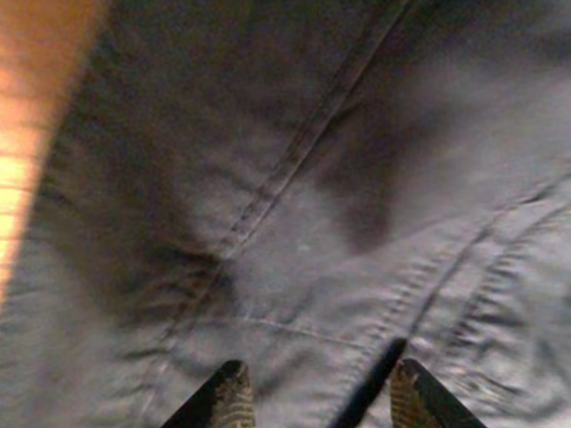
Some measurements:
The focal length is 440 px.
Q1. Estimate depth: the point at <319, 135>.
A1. 9.8 centimeters

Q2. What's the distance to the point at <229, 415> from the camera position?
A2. 7.6 centimeters

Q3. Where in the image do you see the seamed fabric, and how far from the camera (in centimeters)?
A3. <455, 196>, 10.8 centimeters

